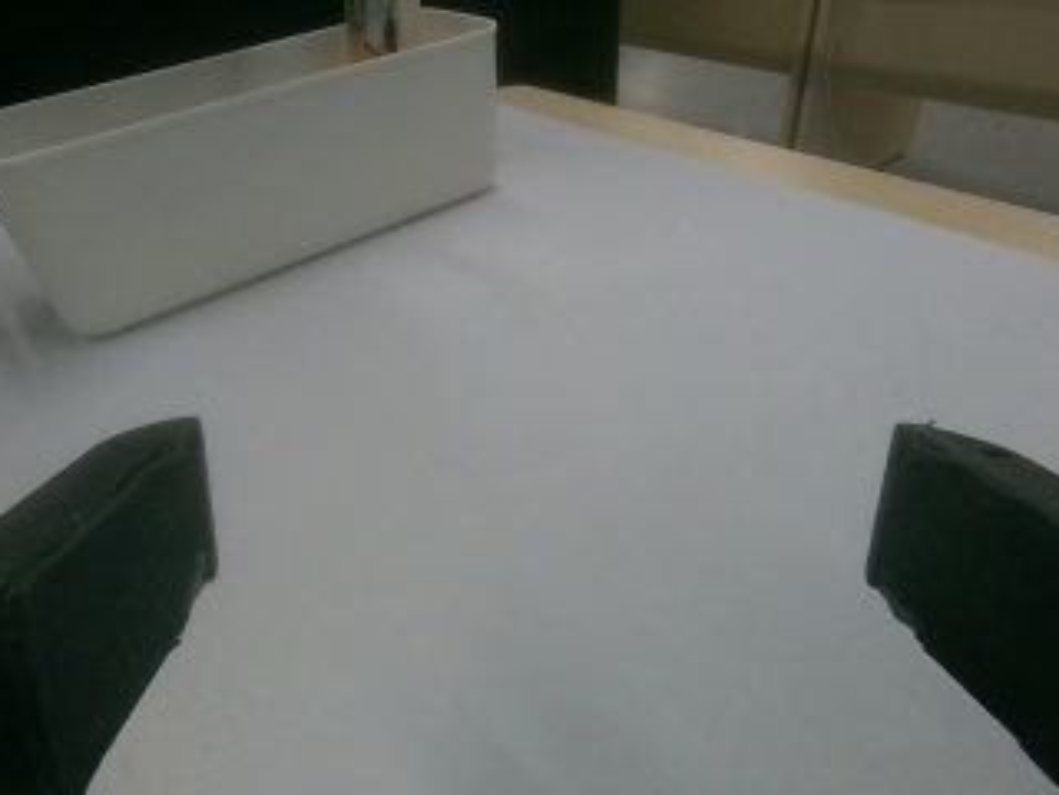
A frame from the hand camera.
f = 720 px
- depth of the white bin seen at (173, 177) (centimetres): 33.7
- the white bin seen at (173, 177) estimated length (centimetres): 25.6
